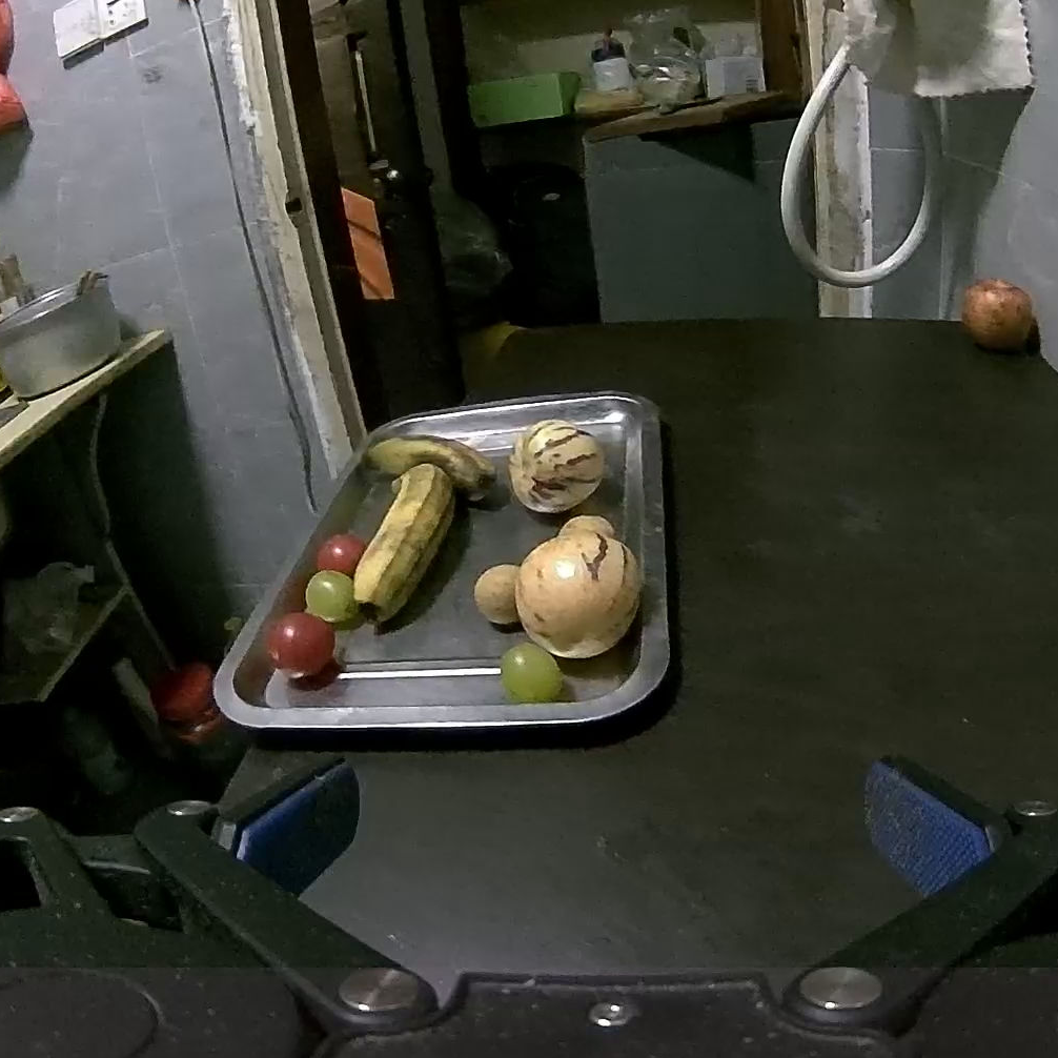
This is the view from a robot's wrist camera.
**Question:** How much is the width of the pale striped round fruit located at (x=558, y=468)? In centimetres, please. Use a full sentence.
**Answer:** In reality, the pale striped round fruit located at (x=558, y=468) is 5.2 centimetres wide.

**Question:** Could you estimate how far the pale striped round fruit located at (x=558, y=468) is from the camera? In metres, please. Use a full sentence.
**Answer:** From the viewpoint of this photo, the pale striped round fruit located at (x=558, y=468) is 0.410 metres away.

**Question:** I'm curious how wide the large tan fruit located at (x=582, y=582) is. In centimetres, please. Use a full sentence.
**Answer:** The physical width of the large tan fruit located at (x=582, y=582) comes out to 5.1 centimetres.

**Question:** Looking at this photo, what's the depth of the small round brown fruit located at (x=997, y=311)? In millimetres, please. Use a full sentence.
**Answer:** The z-distance from the camera to the small round brown fruit located at (x=997, y=311) is 569 millimetres.

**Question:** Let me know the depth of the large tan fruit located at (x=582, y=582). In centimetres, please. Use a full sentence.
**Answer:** Relative to the camera, the large tan fruit located at (x=582, y=582) sits at a depth of 30.9 centimetres.

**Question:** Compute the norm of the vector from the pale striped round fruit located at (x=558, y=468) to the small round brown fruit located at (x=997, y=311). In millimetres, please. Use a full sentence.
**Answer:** The small round brown fruit located at (x=997, y=311) lies at a distance from the pale striped round fruit located at (x=558, y=468) of about 413 millimetres.

